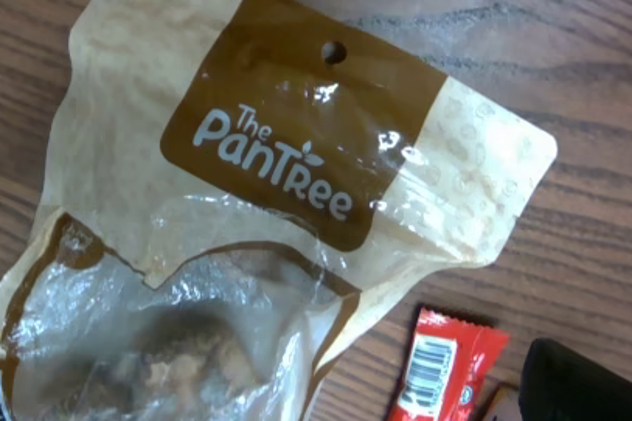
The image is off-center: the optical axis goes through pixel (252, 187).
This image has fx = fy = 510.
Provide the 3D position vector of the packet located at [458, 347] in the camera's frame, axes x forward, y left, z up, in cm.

(18.8, -7.8, -6.0)

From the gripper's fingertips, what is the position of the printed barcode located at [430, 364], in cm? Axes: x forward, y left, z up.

(9.4, -6.9, -3.3)

